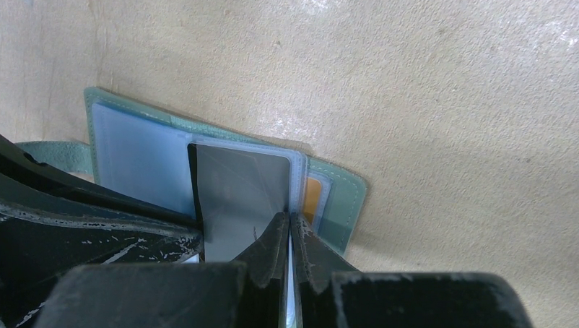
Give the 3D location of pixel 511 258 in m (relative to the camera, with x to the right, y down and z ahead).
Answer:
(0.092, 0.039, 0.126)

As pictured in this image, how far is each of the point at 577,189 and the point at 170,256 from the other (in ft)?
0.567

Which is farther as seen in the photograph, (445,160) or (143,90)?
(143,90)

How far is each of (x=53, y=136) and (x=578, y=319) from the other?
0.968ft

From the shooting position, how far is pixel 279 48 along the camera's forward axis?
0.130m

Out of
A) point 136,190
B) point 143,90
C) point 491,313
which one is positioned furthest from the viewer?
point 136,190

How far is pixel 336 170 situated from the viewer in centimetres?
14.0

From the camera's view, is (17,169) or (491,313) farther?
(17,169)

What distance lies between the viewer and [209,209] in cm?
16.9

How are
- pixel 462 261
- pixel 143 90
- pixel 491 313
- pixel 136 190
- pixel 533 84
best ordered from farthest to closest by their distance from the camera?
1. pixel 136 190
2. pixel 143 90
3. pixel 462 261
4. pixel 533 84
5. pixel 491 313

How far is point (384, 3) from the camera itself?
0.362 ft

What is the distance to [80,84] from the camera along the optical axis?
178mm

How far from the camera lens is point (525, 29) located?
0.098m

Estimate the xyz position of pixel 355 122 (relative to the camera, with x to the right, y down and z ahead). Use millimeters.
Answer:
(27, -17, 129)

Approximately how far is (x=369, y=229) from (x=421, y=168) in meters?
0.038

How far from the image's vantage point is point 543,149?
0.355 ft

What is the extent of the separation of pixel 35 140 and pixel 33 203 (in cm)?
13.7

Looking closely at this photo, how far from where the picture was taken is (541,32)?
97 mm

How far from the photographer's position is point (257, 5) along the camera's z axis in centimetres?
12.7

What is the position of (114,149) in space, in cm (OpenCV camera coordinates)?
(-10.1, -0.8, 18.2)

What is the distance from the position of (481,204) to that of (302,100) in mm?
84

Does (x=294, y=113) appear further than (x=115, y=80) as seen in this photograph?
No

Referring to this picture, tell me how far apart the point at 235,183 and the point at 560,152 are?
0.133 meters
